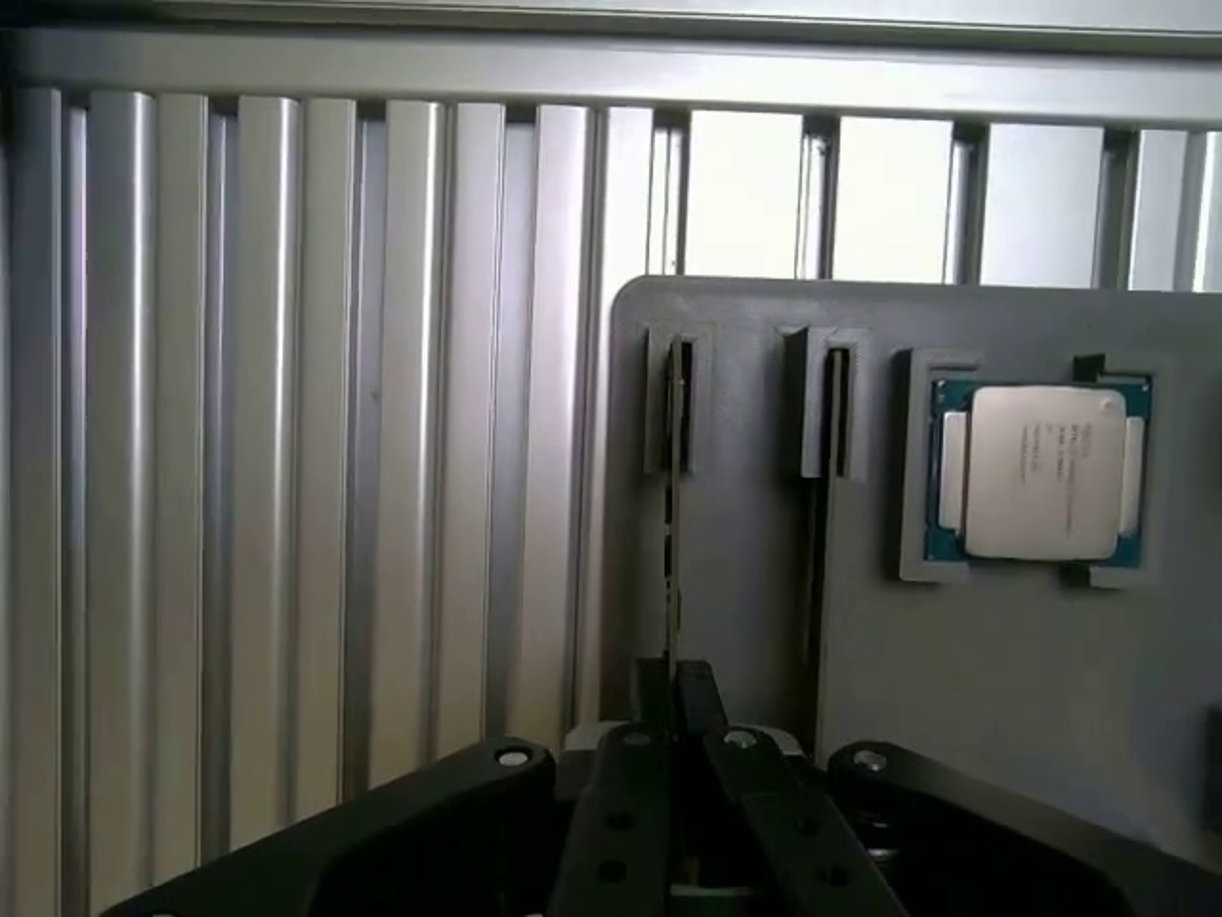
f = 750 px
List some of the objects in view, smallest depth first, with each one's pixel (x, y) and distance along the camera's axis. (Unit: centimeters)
silver CPU processor: [1030, 472], 17.9 cm
gray plastic fixture plate: [1091, 696], 19.5 cm

